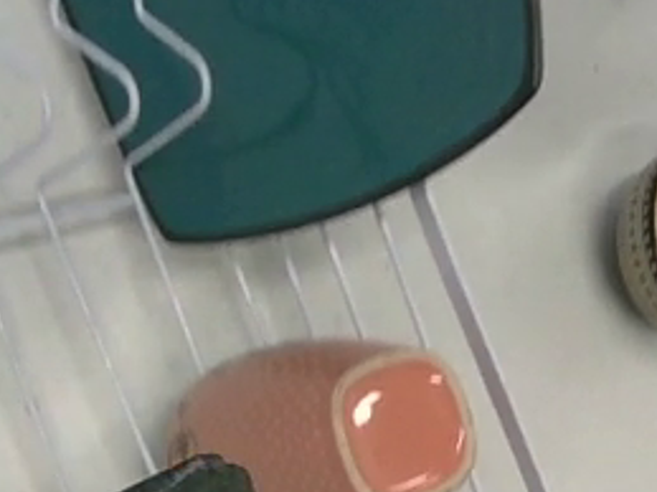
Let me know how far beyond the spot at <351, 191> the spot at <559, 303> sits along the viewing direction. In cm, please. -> 17.9 centimeters
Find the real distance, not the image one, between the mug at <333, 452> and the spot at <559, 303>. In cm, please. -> 25.6 centimeters
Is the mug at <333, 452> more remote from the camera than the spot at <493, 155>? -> no
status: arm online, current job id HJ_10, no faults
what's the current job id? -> HJ_10
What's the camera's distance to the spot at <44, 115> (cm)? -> 45.8 centimeters
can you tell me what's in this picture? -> a close view of a white wire rack with a dark teal flat piece and a pinkish-orange cup-like item with a glossy inside, plus part of a patterned round object at the right edge, all on a pale surface.
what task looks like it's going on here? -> it looks like dishes are being put in or taken out of a wire rack.
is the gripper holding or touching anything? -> a dark gripper tip seems to be at or right by the pinkish-orange cup-like item, but it's not clear if it's gripping it.
